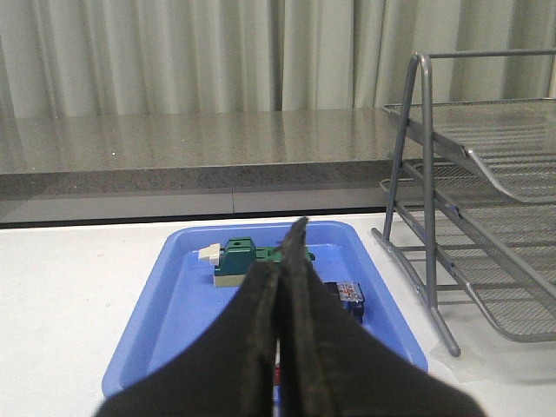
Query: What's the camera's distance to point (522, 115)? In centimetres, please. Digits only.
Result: 64.5
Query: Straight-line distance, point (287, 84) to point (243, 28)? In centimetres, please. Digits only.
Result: 19.9
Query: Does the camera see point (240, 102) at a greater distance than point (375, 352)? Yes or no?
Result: Yes
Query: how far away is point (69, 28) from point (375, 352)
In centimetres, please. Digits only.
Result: 134.6
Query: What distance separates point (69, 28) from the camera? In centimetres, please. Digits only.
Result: 118.4
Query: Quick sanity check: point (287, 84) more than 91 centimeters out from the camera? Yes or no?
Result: Yes
